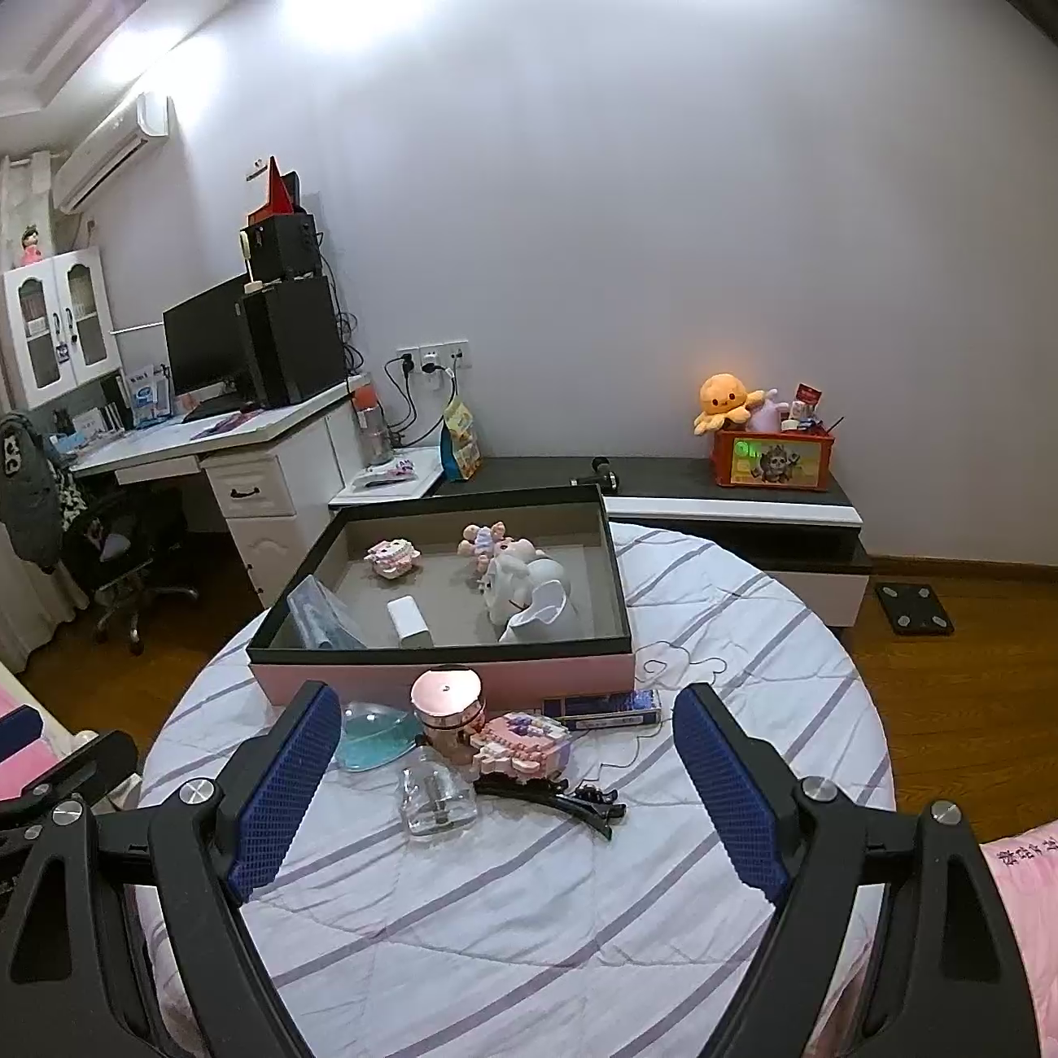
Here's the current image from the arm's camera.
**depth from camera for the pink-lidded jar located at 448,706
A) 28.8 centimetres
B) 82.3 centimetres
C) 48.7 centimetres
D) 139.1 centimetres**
A

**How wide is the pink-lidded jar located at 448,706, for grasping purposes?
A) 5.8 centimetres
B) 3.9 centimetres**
B

